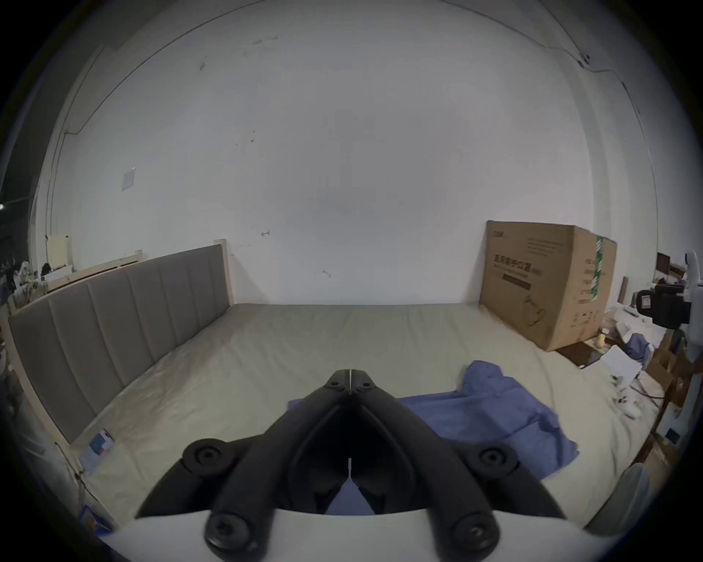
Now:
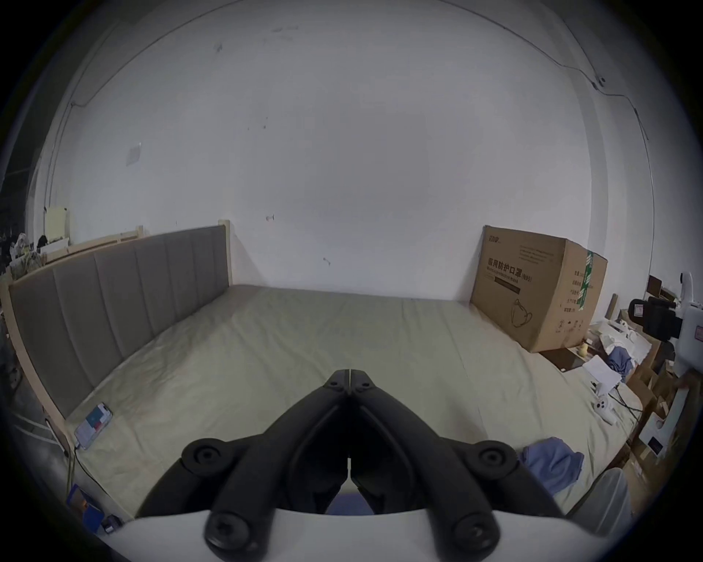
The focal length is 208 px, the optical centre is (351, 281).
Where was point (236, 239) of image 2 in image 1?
[233, 257]
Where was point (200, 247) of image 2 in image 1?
[196, 269]
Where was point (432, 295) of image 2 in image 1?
[440, 299]
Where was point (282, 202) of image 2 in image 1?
[275, 216]
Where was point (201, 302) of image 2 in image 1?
[202, 325]
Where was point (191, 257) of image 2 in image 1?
[187, 279]
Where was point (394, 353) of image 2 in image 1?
[401, 367]
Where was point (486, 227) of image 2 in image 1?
[489, 222]
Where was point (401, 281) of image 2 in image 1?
[405, 288]
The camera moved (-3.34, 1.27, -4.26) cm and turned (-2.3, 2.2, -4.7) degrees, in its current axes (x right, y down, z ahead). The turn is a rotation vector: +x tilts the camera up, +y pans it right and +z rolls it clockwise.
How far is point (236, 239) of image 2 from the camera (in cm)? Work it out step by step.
In image 1: (233, 257)
Lens distortion: too large to triangulate
Depth by eye ≈ 108.7 cm
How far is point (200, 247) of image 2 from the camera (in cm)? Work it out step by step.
In image 1: (196, 269)
Lens distortion: too large to triangulate
Depth by eye ≈ 79.0 cm
